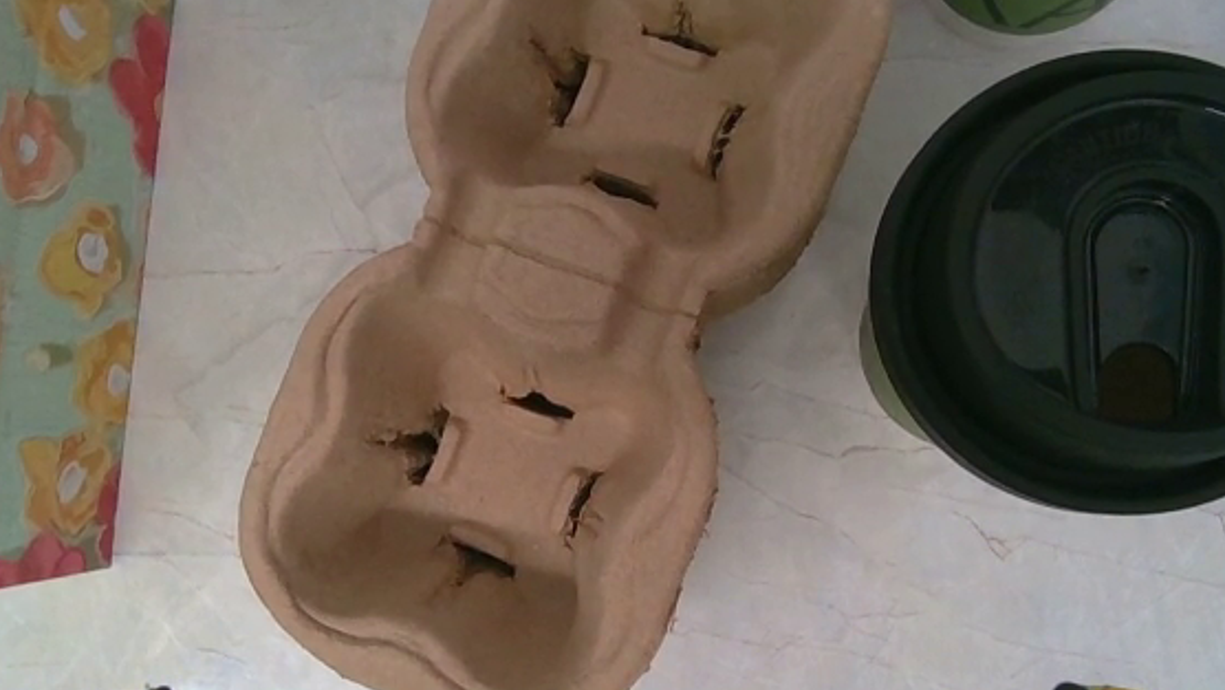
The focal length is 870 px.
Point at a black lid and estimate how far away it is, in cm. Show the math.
Position in the image: (1093, 263)
Opposite edges: (1090, 56), (1090, 510)
Size in pixels = 510 − 56 = 454 px
Physical size ≈ 8.6 cm
Depth = focal length × physical size / size in pixels = 870 × 8.6 / 454 = 16.5 cm
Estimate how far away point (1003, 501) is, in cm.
26.7
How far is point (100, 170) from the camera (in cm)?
28.3
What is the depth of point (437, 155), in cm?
20.5
